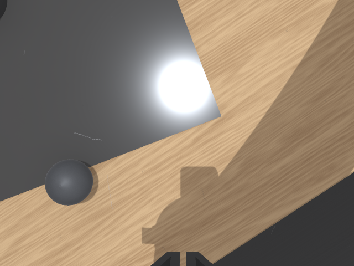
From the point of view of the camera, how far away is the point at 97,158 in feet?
1.07

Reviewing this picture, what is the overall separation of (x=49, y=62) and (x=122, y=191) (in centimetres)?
14.9

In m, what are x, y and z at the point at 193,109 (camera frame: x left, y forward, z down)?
(-0.016, 0.321, -0.023)

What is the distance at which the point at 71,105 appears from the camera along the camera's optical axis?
326mm

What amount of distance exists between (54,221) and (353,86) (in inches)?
12.94

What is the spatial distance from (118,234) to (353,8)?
324 millimetres

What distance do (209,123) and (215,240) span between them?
0.12 metres

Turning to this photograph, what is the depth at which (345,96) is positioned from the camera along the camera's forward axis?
31.6cm

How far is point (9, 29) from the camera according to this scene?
0.33 meters

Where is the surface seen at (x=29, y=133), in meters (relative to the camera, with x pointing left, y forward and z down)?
(0.148, 0.328, 0.001)

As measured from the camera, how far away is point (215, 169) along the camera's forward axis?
0.32 metres

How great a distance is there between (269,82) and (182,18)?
106 mm

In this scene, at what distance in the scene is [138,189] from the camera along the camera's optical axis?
0.33m

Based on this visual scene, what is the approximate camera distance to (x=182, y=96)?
0.32 metres

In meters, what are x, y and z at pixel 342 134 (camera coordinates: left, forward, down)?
(-0.164, 0.316, 0.001)

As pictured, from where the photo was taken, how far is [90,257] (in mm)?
329

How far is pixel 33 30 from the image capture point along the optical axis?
0.33m

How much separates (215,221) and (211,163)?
0.192ft
